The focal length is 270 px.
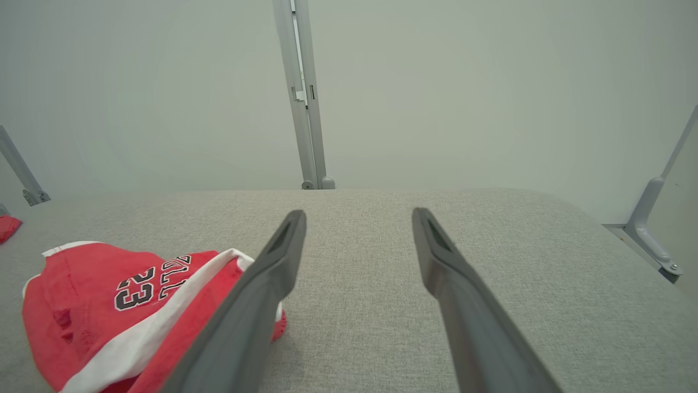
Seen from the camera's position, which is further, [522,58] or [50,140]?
[50,140]

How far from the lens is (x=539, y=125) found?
673 millimetres

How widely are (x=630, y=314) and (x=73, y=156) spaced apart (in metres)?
1.312

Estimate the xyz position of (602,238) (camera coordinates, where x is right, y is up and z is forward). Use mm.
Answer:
(325, -53, 334)

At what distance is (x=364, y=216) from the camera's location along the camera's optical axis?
0.386 meters

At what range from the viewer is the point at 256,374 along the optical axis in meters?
0.063

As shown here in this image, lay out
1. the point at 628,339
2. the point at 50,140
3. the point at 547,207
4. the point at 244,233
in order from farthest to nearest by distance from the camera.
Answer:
1. the point at 50,140
2. the point at 547,207
3. the point at 244,233
4. the point at 628,339

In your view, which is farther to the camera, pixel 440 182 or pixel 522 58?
pixel 440 182

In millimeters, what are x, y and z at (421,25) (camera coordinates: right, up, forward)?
(163, 386, 596)

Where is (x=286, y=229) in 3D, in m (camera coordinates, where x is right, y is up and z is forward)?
(-0.023, -0.012, 0.097)

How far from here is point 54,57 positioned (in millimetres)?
679

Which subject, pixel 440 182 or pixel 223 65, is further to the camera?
pixel 440 182

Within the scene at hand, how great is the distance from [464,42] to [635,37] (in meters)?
0.376

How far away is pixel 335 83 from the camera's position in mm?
676

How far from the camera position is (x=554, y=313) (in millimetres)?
237

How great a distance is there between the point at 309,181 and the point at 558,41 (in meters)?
0.698

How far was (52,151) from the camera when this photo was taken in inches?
32.47

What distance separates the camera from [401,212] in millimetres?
390

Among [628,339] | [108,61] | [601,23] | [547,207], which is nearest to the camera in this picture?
[628,339]

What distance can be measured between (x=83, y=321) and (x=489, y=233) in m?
0.419

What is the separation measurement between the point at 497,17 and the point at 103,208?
2.862ft

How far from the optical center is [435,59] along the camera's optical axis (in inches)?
24.71

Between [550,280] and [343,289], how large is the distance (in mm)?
212
